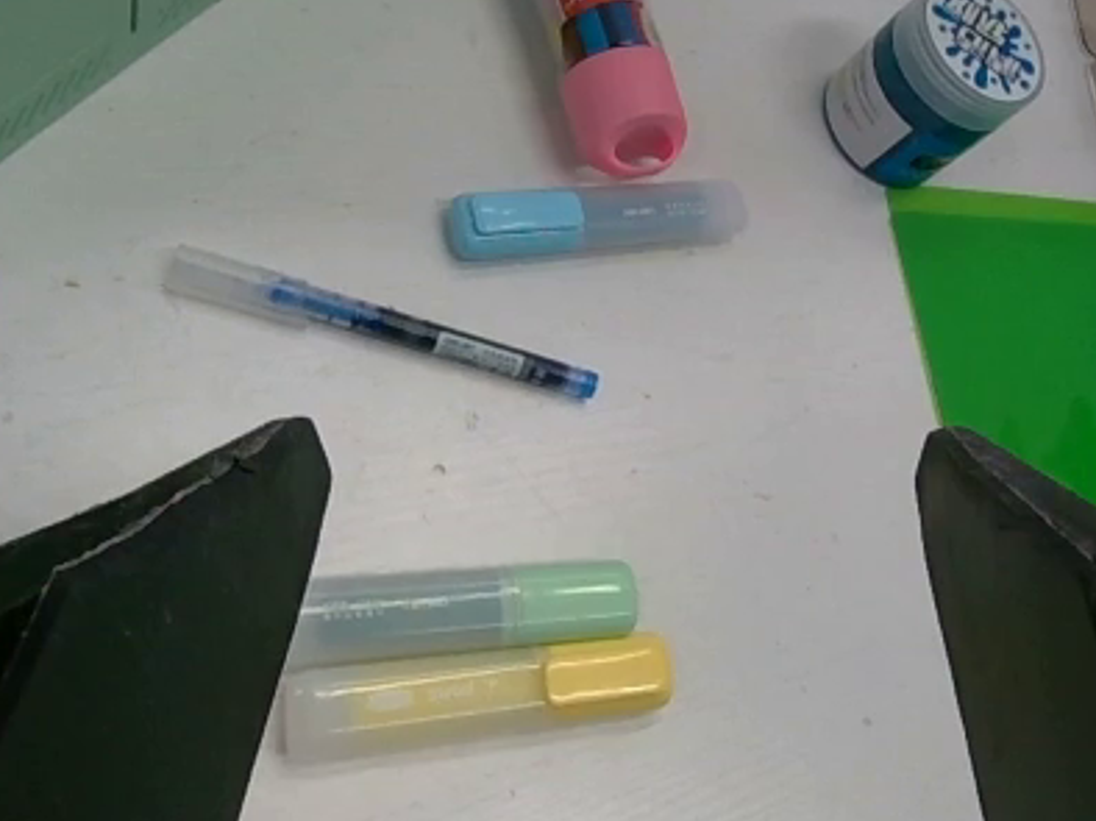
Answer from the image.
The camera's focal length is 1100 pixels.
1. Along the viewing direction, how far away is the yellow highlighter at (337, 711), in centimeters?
30.5 centimeters
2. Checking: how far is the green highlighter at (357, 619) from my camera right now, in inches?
12.3 inches
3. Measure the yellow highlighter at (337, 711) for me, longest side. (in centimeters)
11.4 centimeters
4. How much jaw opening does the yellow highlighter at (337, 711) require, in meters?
0.021 meters
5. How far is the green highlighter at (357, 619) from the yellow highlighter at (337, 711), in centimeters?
2.5 centimeters
